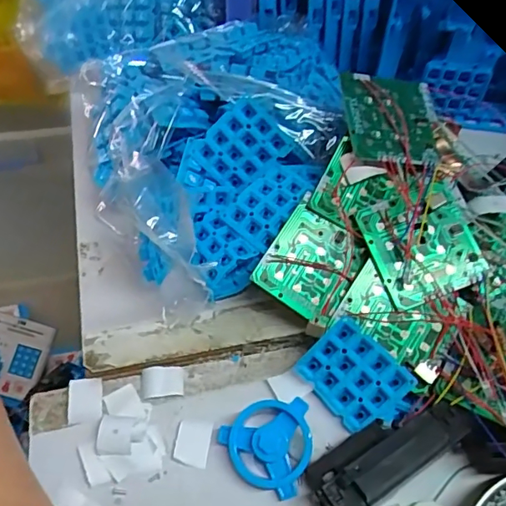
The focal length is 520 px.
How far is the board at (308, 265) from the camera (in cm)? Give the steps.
Opposite edges: (338, 225), (284, 304)
Physical span ≈ 6.3 cm
Span in pixels = sqrt((338 - 284)^2 + (304 - 225)^2) = 96 px
Depth = focal length * physical span / span in pixels = 520 * 6.3 / 96 = 34.1 cm
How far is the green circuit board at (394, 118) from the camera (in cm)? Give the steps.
Opposite edges: (346, 118), (436, 118)
Physical span ≈ 6.4 cm
Span in pixels = 436 - 346 = 90 px
Depth = focal length * physical span / span in pixels = 520 * 6.4 / 90 = 37.0 cm
